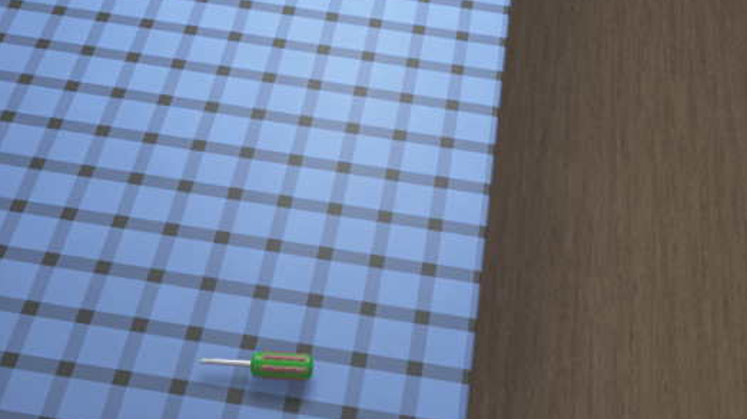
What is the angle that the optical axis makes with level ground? approx. 59°
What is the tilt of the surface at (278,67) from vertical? approx. 90°
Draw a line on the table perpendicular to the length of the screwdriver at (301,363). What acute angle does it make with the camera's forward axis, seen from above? approx. 3°
